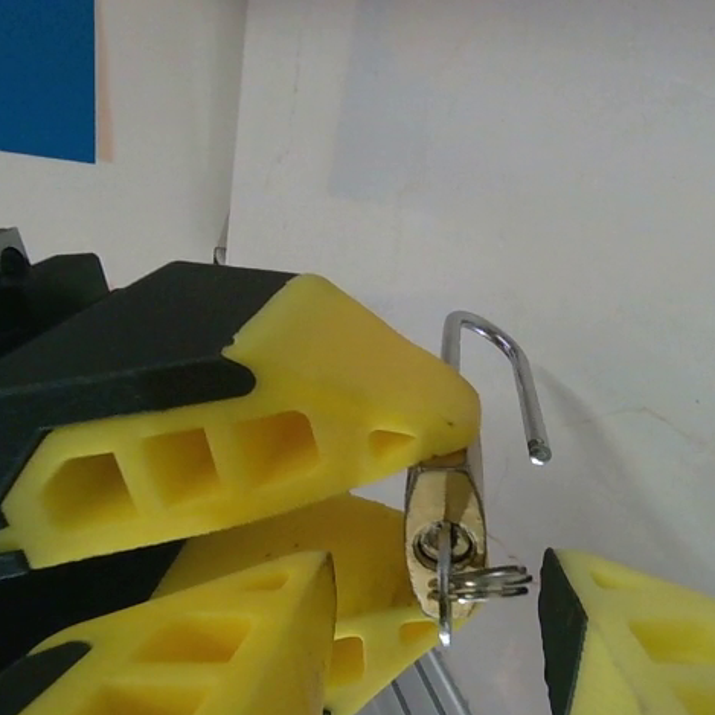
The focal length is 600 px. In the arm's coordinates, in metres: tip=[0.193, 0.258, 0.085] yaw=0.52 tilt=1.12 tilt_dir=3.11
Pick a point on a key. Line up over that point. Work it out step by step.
Key: at (442, 587)
Spot straight below the gripper: (440, 579)
Gap right in the picture: about 0.002 m
Gap up in the picture: about -0.001 m
Picture right, in the arm's axes = (cos(yaw), sin(yaw)) = (cos(0.52), sin(0.52)) = (0.868, 0.497)
Picture up, in the arm's axes = (-sin(yaw), cos(yaw)) = (-0.497, 0.868)
Move = gap right * picture right + gap up * picture up = 0.002 * (0.868, 0.497) + (-0.001) * (-0.497, 0.868) = (0.002, 0.000) m
Goal = tip + move = (0.193, 0.258) + (0.002, 0.000) = (0.195, 0.258) m
Distance to move = sqrt(0.002^2 + 0.000^2) = 0.002 m
Already lined up (within 0.02 m)? 0.002 < 0.02, so yes
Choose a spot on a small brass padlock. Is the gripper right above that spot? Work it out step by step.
Small brass padlock: at (447, 511)
Spot straight below the gripper: (440, 579)
Gap right in the picture: about 0.006 m
Gap up in the picture: about 0.012 m
Picture right, in the arm's axes = (cos(yaw), sin(yaw)) = (cos(0.52), sin(0.52)) = (0.868, 0.497)
Picture up, in the arm's axes = (-sin(yaw), cos(yaw)) = (-0.497, 0.868)
Move = gap right * picture right + gap up * picture up = 0.006 * (0.868, 0.497) + 0.012 * (-0.497, 0.868) = (-0.001, 0.013) m
Goal = tip + move = (0.193, 0.258) + (-0.001, 0.013) = (0.192, 0.271) m
Distance to move = sqrt((-0.001)^2 + 0.013^2) = 0.013 m
Lined up (within 0.02 m)? 0.013 < 0.02, so yes
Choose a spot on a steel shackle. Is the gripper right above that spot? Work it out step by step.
Steel shackle: at (503, 374)
Spot straight below the gripper: (440, 579)
Gap right in the picture: about -0.087 m, after correcting for the viewing angle (in raw pixels, the point is right of the landing spot)
Gap up in the picture: about 0.033 m
Picture right, in the arm's axes = (cos(yaw), sin(yaw)) = (cos(0.52), sin(0.52)) = (0.868, 0.497)
Picture up, in the arm's axes = (-sin(yaw), cos(yaw)) = (-0.497, 0.868)
Move = gap right * picture right + gap up * picture up = -0.087 * (0.868, 0.497) + 0.033 * (-0.497, 0.868) = (-0.092, -0.015) m
Goal = tip + move = (0.193, 0.258) + (-0.092, -0.015) = (0.101, 0.243) m
Distance to move = sqrt((-0.092)^2 + (-0.015)^2) = 0.093 m
Lined up (within 0.02 m)? 0.093 >= 0.02, so no
